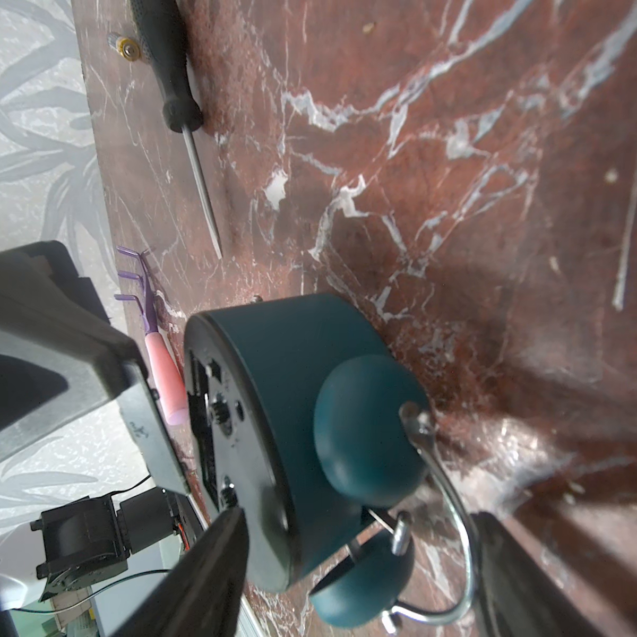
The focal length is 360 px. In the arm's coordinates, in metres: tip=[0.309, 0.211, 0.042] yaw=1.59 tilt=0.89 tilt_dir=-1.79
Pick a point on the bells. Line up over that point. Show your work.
Bells: pixel (368, 430)
Spot straight below the gripper: (355, 525)
Offset right in the picture ≈ 0.006 m
Offset up in the picture ≈ 0.029 m
Picture right, in the arm's axes = (cos(yaw), sin(yaw)) = (cos(1.59), sin(1.59)) = (-0.019, 1.000)
Picture up, in the arm's axes = (-sin(yaw), cos(yaw)) = (-1.000, -0.019)
Move = offset right · picture right + offset up · picture up = 0.006 · (-0.019, 1.000) + 0.029 · (-1.000, -0.019) = (-0.029, 0.005) m
Goal = tip + move = (0.309, 0.211) + (-0.029, 0.005) = (0.280, 0.216) m
Length of the move = √((-0.029)² + 0.005²) = 0.029 m
Lined up before moving (within 0.02 m)? 0.029 ≥ 0.02, so no
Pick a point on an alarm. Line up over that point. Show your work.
Alarm: pixel (296, 353)
Spot straight below the gripper: (355, 525)
Offset right in the picture ≈ -0.027 m
Offset up in the picture ≈ 0.038 m
Picture right, in the arm's axes = (cos(yaw), sin(yaw)) = (cos(1.59), sin(1.59)) = (-0.019, 1.000)
Picture up, in the arm's axes = (-sin(yaw), cos(yaw)) = (-1.000, -0.019)
Move = offset right · picture right + offset up · picture up = -0.027 · (-0.019, 1.000) + 0.038 · (-1.000, -0.019) = (-0.037, -0.028) m
Goal = tip + move = (0.309, 0.211) + (-0.037, -0.028) = (0.272, 0.183) m
Length of the move = √((-0.037)² + (-0.028)²) = 0.046 m
Lined up before moving (within 0.02 m)? 0.046 ≥ 0.02, so no
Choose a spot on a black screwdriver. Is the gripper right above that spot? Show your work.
Black screwdriver: pixel (178, 99)
Spot straight below the gripper: (355, 525)
Offset right in the picture ≈ -0.181 m
Offset up in the picture ≈ 0.130 m
Picture right, in the arm's axes = (cos(yaw), sin(yaw)) = (cos(1.59), sin(1.59)) = (-0.019, 1.000)
Picture up, in the arm's axes = (-sin(yaw), cos(yaw)) = (-1.000, -0.019)
Move = offset right · picture right + offset up · picture up = -0.181 · (-0.019, 1.000) + 0.130 · (-1.000, -0.019) = (-0.127, -0.183) m
Goal = tip + move = (0.309, 0.211) + (-0.127, -0.183) = (0.182, 0.028) m
Length of the move = √((-0.127)² + (-0.183)²) = 0.223 m
Lined up (within 0.02 m)? 0.223 ≥ 0.02, so no
